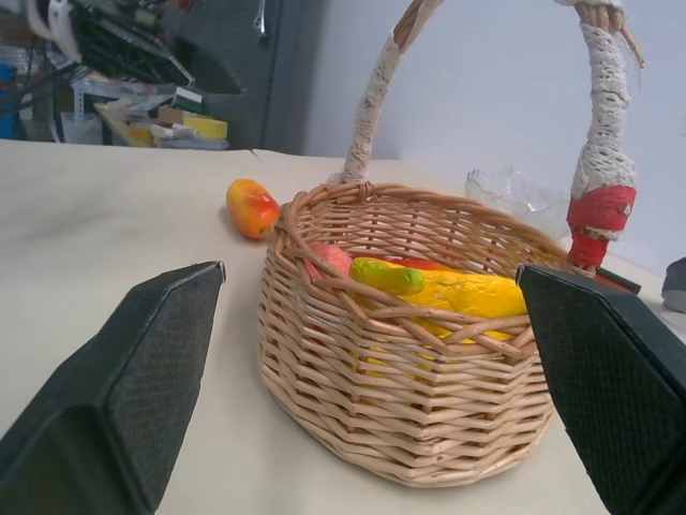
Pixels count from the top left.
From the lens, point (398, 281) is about twenty-two centimetres away.
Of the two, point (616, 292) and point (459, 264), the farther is point (459, 264).
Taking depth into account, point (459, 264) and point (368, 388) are nineteen centimetres apart.
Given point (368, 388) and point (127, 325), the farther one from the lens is point (368, 388).
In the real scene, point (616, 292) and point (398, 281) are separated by fifteen centimetres, point to point.
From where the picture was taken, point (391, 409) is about twenty centimetres away.
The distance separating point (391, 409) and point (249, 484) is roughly eight centimetres.
